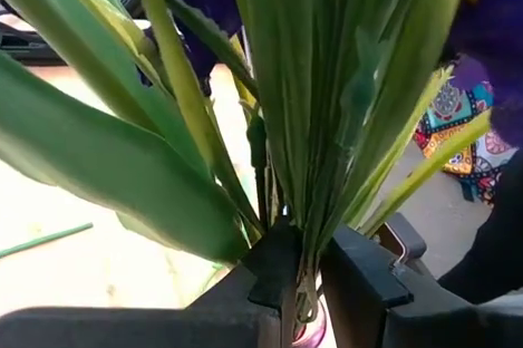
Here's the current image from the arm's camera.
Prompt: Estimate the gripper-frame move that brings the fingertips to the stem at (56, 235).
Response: The gripper should go 19.9cm to the left, 9.8cm down and 17.6cm forward.

